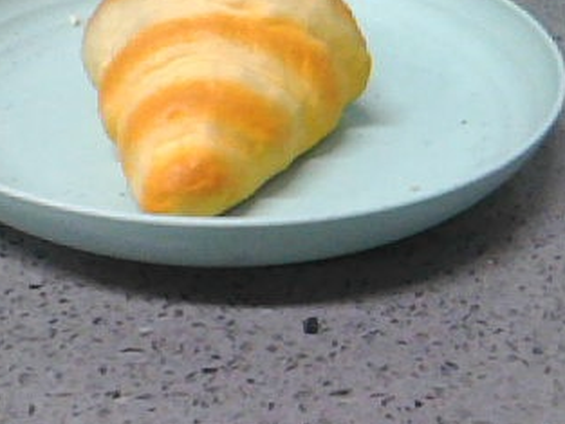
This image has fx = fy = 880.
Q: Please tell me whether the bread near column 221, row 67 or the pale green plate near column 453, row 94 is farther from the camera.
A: The pale green plate
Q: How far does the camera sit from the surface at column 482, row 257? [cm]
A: 22.7 centimetres
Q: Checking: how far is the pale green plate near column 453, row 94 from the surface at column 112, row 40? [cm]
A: 11.2 centimetres
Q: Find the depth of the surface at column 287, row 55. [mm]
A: 240 millimetres
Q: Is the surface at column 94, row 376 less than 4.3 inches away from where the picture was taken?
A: Nope
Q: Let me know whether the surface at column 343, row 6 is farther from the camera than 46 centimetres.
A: Nope
